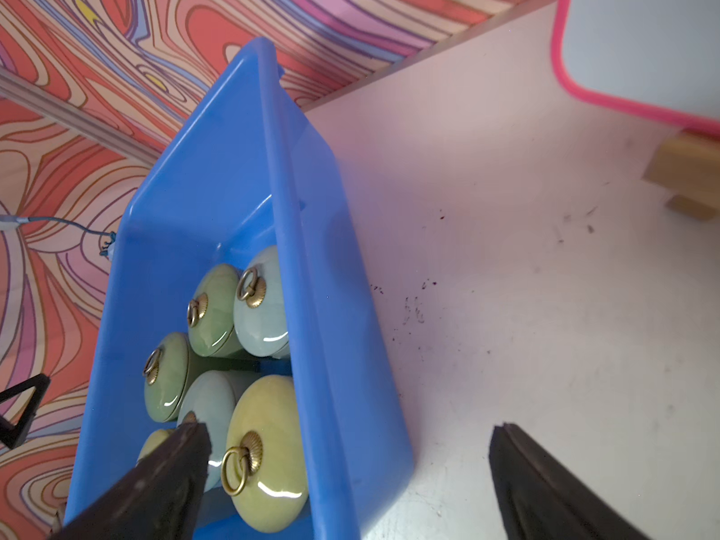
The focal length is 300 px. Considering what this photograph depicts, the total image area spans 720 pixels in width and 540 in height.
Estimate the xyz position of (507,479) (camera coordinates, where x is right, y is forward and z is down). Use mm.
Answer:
(39, 80, 51)

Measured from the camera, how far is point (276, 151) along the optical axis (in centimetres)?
19.9

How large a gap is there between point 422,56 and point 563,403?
1.091 ft

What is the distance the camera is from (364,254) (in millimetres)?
297

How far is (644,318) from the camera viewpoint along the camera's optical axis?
16.9 centimetres

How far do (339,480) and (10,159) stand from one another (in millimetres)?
817

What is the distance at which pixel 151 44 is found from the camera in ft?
1.395

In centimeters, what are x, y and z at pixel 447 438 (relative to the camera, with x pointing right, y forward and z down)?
(6.1, 21.1, 10.9)

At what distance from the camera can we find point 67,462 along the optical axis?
0.621 meters

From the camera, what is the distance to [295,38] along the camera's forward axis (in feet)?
1.218

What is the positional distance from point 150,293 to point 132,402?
0.110 m

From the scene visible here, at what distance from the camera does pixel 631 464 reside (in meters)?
0.157

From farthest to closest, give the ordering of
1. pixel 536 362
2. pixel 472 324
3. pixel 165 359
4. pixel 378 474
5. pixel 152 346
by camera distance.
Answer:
1. pixel 152 346
2. pixel 165 359
3. pixel 472 324
4. pixel 536 362
5. pixel 378 474

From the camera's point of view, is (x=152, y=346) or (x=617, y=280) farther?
(x=152, y=346)

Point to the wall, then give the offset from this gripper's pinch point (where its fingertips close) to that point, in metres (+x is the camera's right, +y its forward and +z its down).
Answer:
(227, 140), offset (-0.151, 0.248, -0.189)

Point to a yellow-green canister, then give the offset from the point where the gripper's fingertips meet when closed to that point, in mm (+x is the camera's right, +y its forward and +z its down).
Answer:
[265, 449], offset (-56, 84, 49)

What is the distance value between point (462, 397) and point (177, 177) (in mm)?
375

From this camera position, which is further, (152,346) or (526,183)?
(152,346)

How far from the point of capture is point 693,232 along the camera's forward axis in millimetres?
166
